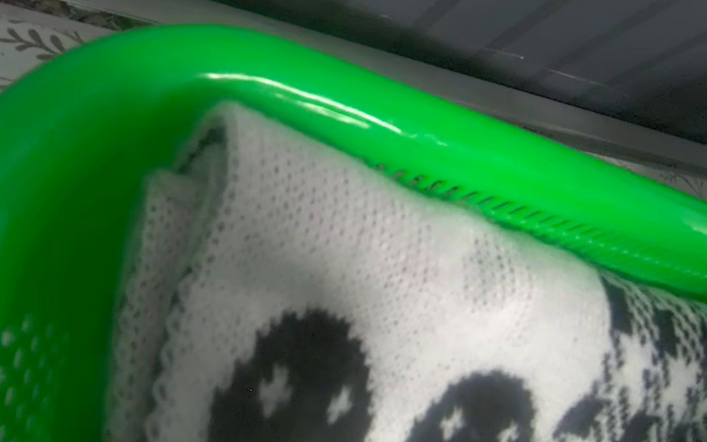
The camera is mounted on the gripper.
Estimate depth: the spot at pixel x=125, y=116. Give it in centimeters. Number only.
9.7
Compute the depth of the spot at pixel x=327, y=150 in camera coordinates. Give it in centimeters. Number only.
11.9
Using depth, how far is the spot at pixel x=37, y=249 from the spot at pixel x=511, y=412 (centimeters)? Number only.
15.5
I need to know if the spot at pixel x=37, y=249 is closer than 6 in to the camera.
yes
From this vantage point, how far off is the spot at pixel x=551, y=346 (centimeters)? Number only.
18.2
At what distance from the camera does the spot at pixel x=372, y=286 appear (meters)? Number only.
0.132
